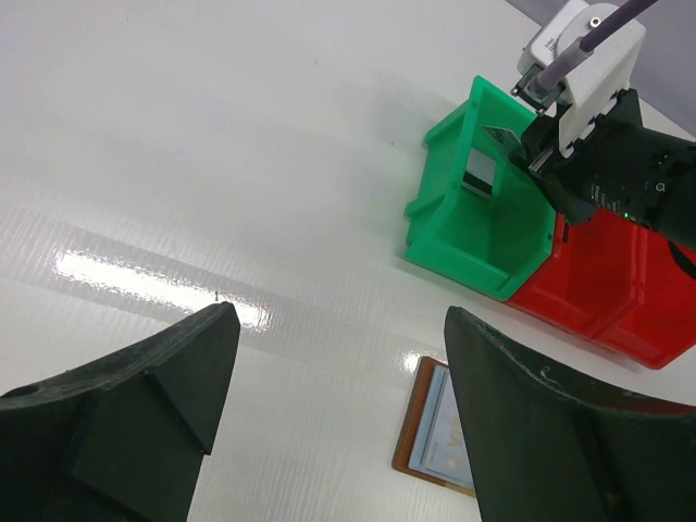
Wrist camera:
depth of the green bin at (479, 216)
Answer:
I'd say 46.9cm.
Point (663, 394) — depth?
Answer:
It's about 53.6cm away.
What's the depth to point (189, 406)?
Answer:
10.8cm or so.
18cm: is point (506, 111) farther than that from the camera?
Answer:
Yep
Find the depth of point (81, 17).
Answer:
The camera is 35.7cm from point (81, 17).
